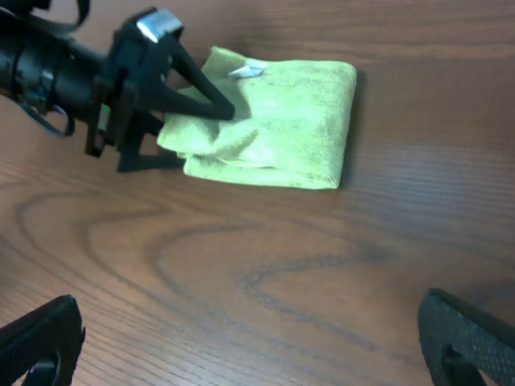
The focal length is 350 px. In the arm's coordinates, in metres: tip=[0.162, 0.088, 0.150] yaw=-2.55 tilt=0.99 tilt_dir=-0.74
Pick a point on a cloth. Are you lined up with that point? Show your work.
Cloth: at (277, 148)
Going straight down, the gripper lands at: (327, 360)
Offset right in the image: about -0.015 m
Offset up in the image: about 0.145 m
Image right, in the arm's axes = (cos(yaw), sin(yaw)) = (cos(-2.55), sin(-2.55)) = (-0.830, -0.558)
Image up, in the arm's axes = (-sin(yaw), cos(yaw)) = (0.558, -0.830)
Move = offset right * image right + offset up * image up = -0.015 * (-0.830, -0.558) + 0.145 * (0.558, -0.830) = (0.093, -0.112) m
New position = tip + move = (0.162, 0.088) + (0.093, -0.112) = (0.255, -0.024) m
Distance to move = sqrt(0.093^2 + (-0.112)^2) = 0.146 m
Lined up (within 0.02 m)? 0.146 >= 0.02, so no
